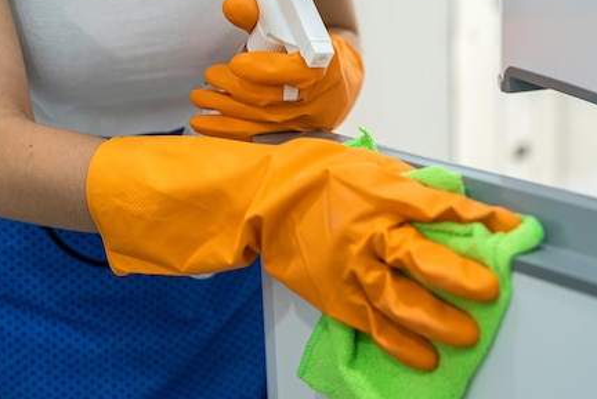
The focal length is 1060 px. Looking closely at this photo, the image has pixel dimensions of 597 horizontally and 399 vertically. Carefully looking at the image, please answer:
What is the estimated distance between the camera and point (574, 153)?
3492 mm

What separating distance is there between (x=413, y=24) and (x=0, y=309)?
5.41ft

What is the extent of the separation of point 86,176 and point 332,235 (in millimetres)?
208

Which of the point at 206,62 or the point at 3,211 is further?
the point at 206,62

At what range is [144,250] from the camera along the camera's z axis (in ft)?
2.53

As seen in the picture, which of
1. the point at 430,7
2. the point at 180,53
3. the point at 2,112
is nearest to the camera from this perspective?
the point at 2,112

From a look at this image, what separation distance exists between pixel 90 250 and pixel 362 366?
432 millimetres

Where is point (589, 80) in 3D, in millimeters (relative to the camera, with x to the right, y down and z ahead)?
(185, -76, 666)

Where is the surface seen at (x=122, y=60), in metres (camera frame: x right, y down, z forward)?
(-0.17, -0.13, 1.01)

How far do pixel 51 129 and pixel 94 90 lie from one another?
222 mm

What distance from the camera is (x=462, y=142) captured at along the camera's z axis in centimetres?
259

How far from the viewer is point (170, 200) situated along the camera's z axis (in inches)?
29.3

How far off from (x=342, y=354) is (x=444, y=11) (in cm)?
191

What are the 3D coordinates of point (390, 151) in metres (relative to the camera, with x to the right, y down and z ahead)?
(0.07, -0.04, 0.79)

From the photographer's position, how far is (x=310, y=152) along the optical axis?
733 millimetres

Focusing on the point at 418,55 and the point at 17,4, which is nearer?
the point at 17,4

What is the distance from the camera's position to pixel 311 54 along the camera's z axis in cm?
78

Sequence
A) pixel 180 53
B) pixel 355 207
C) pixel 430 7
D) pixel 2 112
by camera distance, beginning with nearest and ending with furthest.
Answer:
1. pixel 355 207
2. pixel 2 112
3. pixel 180 53
4. pixel 430 7

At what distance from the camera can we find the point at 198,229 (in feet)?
2.47

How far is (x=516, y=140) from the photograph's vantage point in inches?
121

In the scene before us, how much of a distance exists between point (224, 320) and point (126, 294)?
101 millimetres

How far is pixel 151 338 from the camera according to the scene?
3.46 feet

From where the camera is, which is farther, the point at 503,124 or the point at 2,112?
the point at 503,124
